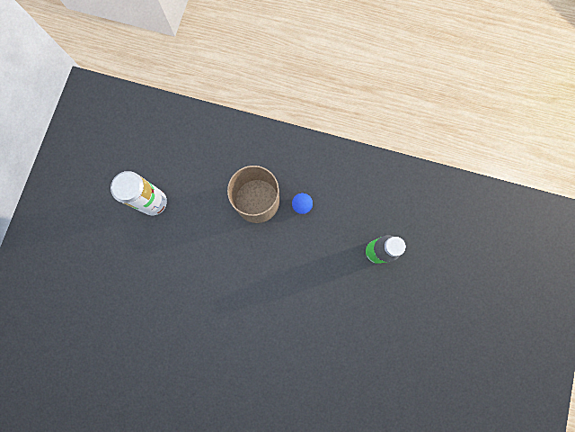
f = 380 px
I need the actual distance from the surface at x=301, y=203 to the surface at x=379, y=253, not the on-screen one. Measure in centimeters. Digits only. 17.2
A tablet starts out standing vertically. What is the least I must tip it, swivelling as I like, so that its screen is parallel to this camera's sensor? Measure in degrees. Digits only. 81
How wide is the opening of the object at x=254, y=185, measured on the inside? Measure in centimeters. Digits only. 8.4
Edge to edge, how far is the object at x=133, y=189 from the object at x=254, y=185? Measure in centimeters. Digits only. 13.2
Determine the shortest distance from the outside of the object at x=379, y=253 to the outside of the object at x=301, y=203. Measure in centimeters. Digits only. 12.7
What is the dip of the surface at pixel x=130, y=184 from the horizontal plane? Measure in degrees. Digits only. 0
